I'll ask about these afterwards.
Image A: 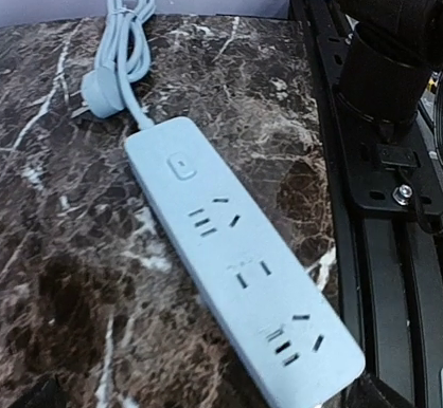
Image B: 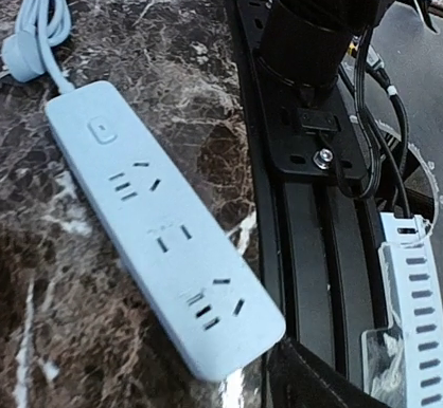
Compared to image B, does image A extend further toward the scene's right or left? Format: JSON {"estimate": "left"}
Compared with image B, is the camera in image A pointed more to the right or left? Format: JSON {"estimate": "left"}
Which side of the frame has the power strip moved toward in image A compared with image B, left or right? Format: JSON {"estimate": "right"}
